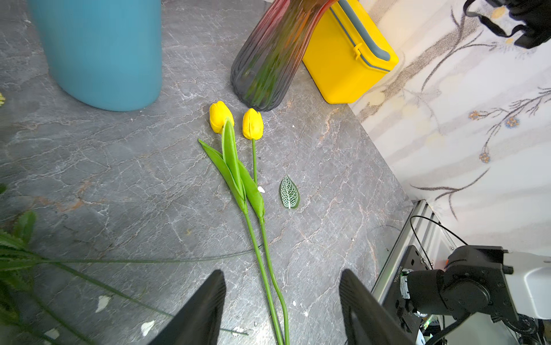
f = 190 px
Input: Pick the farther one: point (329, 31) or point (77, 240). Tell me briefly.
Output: Looks like point (329, 31).
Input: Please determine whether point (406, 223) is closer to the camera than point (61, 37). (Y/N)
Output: N
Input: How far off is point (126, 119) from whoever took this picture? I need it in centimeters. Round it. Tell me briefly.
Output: Estimated at 23 centimeters.
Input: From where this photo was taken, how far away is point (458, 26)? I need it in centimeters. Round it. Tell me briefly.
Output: 44 centimeters from the camera.
